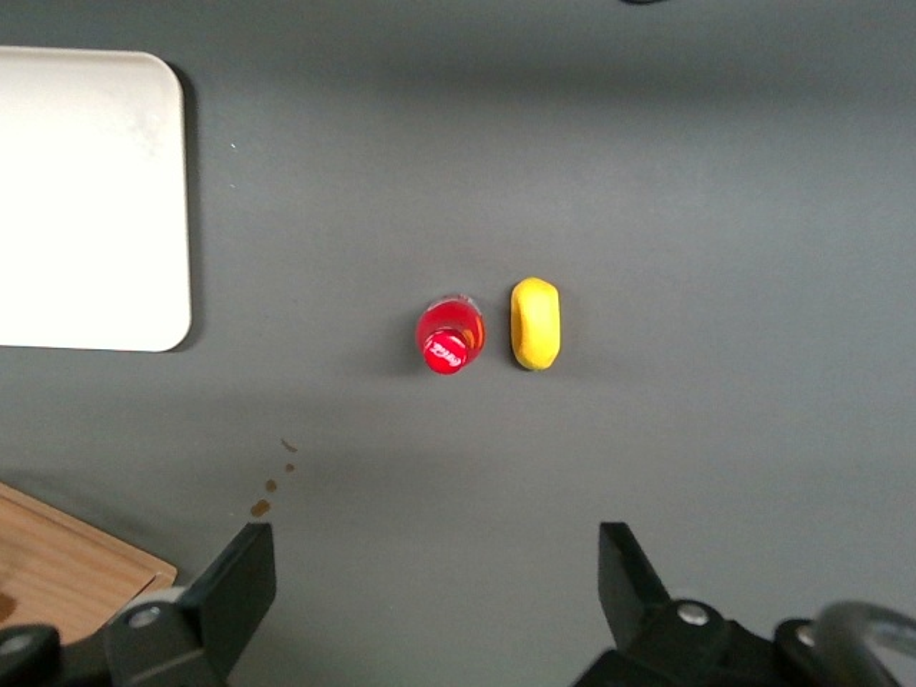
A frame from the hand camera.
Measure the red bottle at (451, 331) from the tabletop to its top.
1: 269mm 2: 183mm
2
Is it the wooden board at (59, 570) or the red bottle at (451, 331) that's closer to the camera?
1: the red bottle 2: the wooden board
1
